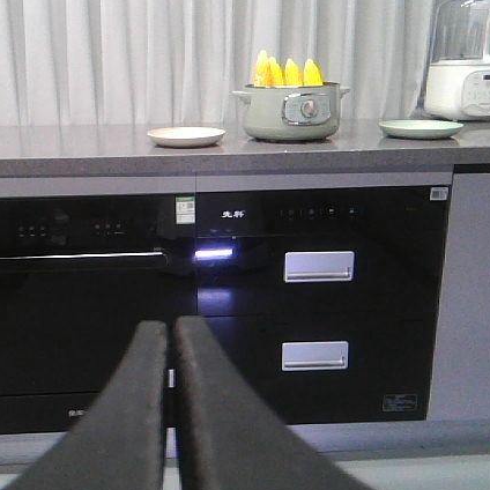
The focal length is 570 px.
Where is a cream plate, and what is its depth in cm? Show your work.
Location: (185, 135)
Endpoints: (149, 138), (222, 138)
Size in the image = 222 − 149 = 73 px
Actual size ≈ 17.4 cm
Depth = focal length × actual size ÷ size in the image = 570 × 17.4 ÷ 73 = 135.9 cm
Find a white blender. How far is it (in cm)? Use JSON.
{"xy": [468, 58], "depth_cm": 175.8}
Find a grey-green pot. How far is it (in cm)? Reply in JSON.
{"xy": [291, 114], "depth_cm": 135.2}
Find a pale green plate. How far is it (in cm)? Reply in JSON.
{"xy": [420, 128], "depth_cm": 140.4}
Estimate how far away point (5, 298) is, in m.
1.351
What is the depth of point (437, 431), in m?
1.505
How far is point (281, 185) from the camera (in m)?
1.311
